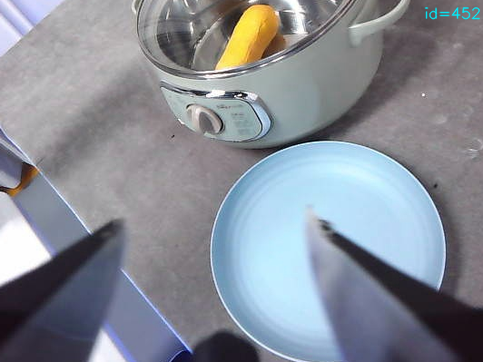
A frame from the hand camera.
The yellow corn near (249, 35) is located 35 centimeters from the end effector's fingertips.
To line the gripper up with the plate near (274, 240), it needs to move 5 centimeters right.
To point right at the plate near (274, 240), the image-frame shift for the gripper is down.
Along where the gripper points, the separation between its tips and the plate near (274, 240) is 22 centimeters.
